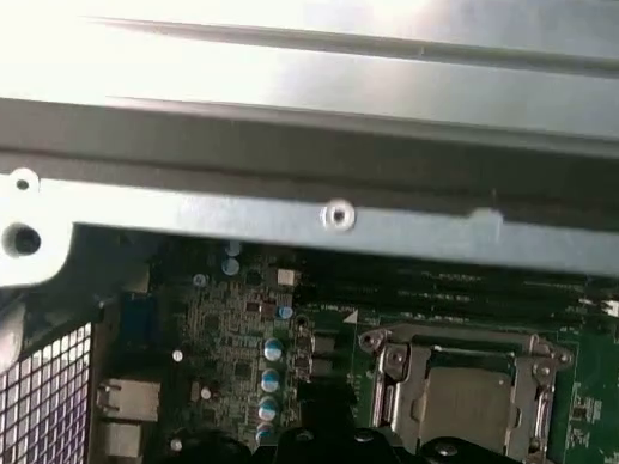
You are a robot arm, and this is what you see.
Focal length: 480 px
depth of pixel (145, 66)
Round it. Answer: around 23 centimetres
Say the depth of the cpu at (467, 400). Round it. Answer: around 23 centimetres
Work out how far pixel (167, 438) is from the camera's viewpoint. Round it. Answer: around 23 centimetres
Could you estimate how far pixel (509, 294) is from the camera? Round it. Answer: around 23 centimetres
